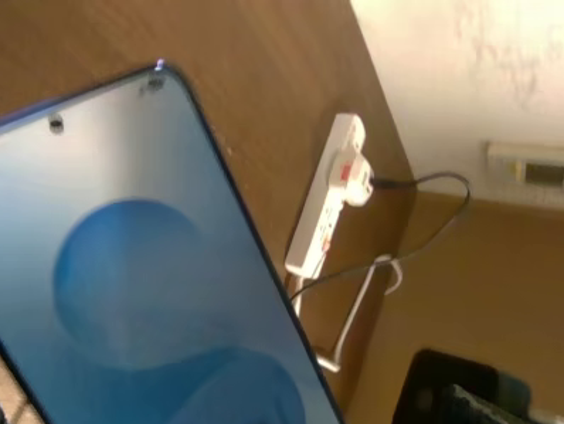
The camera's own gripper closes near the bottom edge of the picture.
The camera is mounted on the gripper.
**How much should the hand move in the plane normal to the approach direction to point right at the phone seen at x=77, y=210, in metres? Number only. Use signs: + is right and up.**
-0.036, 0.033

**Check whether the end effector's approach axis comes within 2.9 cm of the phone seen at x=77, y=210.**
no

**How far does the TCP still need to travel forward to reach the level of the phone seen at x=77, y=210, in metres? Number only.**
0.035

